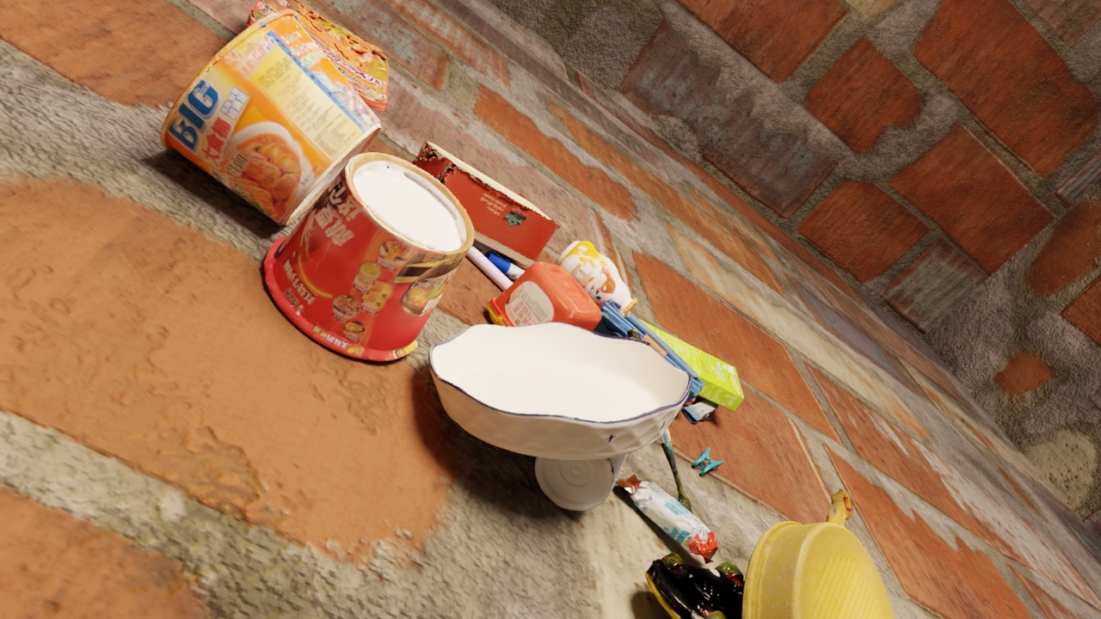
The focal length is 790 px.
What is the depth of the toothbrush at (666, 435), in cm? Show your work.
Opposite edges: (639, 331), (690, 511)
Actual size parallel to the image plane ≈ 17.1 cm
Size in pixels = sqrt((690 - 639)^2 + (511 - 331)^2) = 187 px
Depth = focal length * actual size / size in pixels = 790 * 17.1 / 187 = 72.2 cm
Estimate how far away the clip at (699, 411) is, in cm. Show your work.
Opposite edges: (684, 415), (717, 404)
Actual size parallel to the image plane ≈ 4.1 cm
Size in pixels = sqrt((717 - 684)^2 + (415 - 404)^2) = 35 px
Depth = focal length * actual size / size in pixels = 790 * 4.1 / 35 = 92.5 cm
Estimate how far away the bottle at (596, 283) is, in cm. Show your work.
Opposite edges: (567, 245), (631, 309)
Actual size parallel to the image plane ≈ 11.2 cm
Size in pixels = sqrt((631 - 567)^2 + (309 - 245)^2) = 91 px
Depth = focal length * actual size / size in pixels = 790 * 11.2 / 91 = 97.2 cm
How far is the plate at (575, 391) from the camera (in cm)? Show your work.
Opposite edges: (429, 369), (689, 386)
Actual size parallel to the image plane ≈ 20.5 cm
Size in pixels = sqrt((689 - 429)^2 + (386 - 369)^2) = 261 px
Depth = focal length * actual size / size in pixels = 790 * 20.5 / 261 = 62.0 cm
